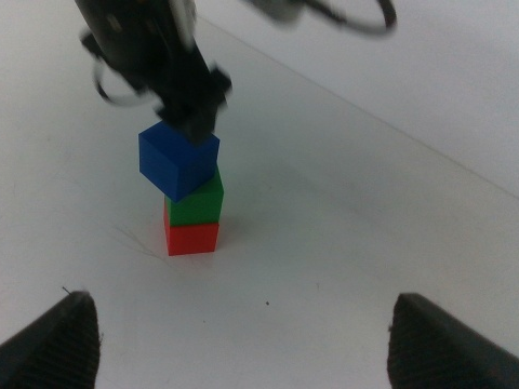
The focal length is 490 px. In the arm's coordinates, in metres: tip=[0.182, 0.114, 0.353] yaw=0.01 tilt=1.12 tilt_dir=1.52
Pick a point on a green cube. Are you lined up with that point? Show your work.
Green cube: pixel (196, 210)
Going straight down, the gripper lands: below the picture
Gap right in the picture: about 0.002 m
Gap up in the picture: about 0.257 m
Picture right, in the arm's axes = (cos(yaw), sin(yaw)) = (cos(0.01), sin(0.01)) = (1.000, 0.010)
Picture up, in the arm's axes = (-sin(yaw), cos(yaw)) = (-0.010, 1.000)
Move = gap right * picture right + gap up * picture up = 0.002 * (1.000, 0.010) + 0.257 * (-0.010, 1.000) = (-0.001, 0.257) m
Target = tip + move = (0.182, 0.114) + (-0.001, 0.257) = (0.181, 0.371) m
Length of the move = sqrt((-0.001)^2 + 0.257^2) = 0.257 m
Lined up (within 0.02 m)? 0.257 >= 0.02, so no
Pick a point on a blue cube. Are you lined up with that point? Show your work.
Blue cube: pixel (177, 162)
Going straight down, the gripper lands: below the picture
Gap right in the picture: about -0.021 m
Gap up in the picture: about 0.245 m
Picture right, in the arm's axes = (cos(yaw), sin(yaw)) = (cos(0.01), sin(0.01)) = (1.000, 0.010)
Picture up, in the arm's axes = (-sin(yaw), cos(yaw)) = (-0.010, 1.000)
Move = gap right * picture right + gap up * picture up = -0.021 * (1.000, 0.010) + 0.245 * (-0.010, 1.000) = (-0.023, 0.245) m
Target = tip + move = (0.182, 0.114) + (-0.023, 0.245) = (0.159, 0.359) m
Length of the move = sqrt((-0.023)^2 + 0.245^2) = 0.246 m
Lined up (within 0.02 m)? 0.246 >= 0.02, so no
